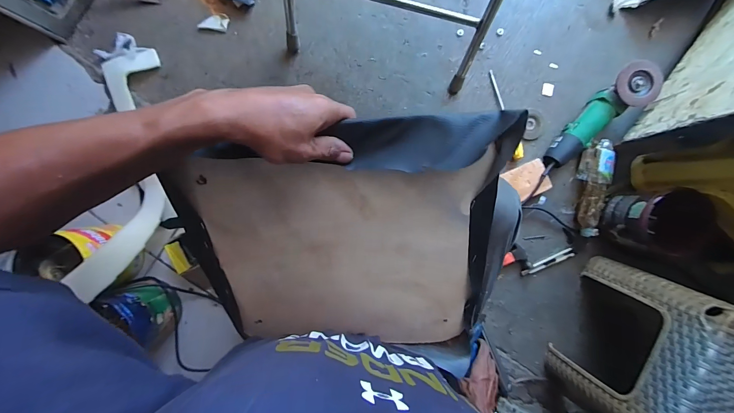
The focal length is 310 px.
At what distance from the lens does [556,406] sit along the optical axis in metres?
0.793

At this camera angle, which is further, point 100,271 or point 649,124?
point 649,124

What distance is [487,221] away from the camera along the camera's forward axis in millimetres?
374

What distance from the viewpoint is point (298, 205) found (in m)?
0.366

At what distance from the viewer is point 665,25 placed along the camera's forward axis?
726 millimetres

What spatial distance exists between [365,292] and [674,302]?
1.878 feet

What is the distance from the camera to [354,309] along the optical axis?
1.566 feet

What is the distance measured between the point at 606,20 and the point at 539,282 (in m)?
0.655

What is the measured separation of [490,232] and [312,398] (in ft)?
0.887

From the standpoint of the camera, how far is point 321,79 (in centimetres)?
74.9

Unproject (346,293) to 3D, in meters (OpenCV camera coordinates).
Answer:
(-0.030, 0.128, 0.454)

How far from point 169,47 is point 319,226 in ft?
2.259

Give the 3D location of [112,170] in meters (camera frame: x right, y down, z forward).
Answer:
(-0.184, -0.026, 0.223)

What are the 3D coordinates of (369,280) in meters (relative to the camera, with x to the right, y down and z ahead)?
(0.004, 0.103, 0.428)

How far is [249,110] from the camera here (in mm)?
246

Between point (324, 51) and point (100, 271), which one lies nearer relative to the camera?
point (100, 271)

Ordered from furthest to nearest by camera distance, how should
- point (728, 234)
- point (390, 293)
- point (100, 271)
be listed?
1. point (728, 234)
2. point (100, 271)
3. point (390, 293)

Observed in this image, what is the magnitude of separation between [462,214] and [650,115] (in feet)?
2.031

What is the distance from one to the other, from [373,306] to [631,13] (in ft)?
2.960

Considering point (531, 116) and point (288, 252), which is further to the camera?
point (531, 116)

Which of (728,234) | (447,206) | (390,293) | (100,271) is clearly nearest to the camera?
(447,206)

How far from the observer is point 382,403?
0.256 m

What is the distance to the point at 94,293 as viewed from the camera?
0.569 meters
